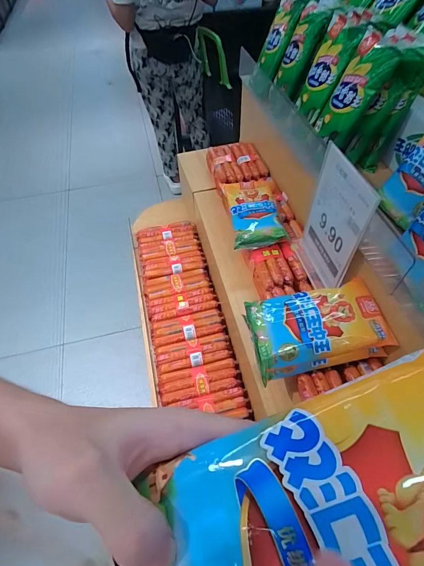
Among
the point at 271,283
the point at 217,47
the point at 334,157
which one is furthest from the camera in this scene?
the point at 217,47

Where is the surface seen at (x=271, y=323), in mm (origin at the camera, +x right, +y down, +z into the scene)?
(91, 61, 503)

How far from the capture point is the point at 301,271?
659 millimetres

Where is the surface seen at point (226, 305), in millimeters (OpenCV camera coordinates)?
(36, 57, 827)

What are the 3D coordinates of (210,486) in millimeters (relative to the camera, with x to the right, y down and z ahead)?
(-1, 86, 141)

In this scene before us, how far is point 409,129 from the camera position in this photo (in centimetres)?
58.7

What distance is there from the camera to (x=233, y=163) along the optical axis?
905 millimetres

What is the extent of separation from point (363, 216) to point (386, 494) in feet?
1.390

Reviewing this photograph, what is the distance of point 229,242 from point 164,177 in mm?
2026

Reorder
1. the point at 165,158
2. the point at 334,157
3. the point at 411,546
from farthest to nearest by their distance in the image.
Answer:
the point at 165,158
the point at 334,157
the point at 411,546

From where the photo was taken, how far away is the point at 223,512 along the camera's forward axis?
135 millimetres

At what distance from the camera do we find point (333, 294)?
0.520m

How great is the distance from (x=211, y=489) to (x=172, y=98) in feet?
7.667

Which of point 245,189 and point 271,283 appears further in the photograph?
point 245,189

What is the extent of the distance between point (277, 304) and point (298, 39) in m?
0.579

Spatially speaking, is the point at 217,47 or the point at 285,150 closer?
the point at 285,150

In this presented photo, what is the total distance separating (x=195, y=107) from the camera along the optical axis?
2249 millimetres

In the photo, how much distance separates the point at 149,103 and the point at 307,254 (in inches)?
74.82

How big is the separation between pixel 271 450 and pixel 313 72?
72.8 cm

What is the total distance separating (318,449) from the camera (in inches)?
5.20

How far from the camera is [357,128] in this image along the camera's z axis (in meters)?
0.587

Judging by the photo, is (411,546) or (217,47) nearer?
(411,546)

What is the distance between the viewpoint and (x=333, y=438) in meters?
0.132
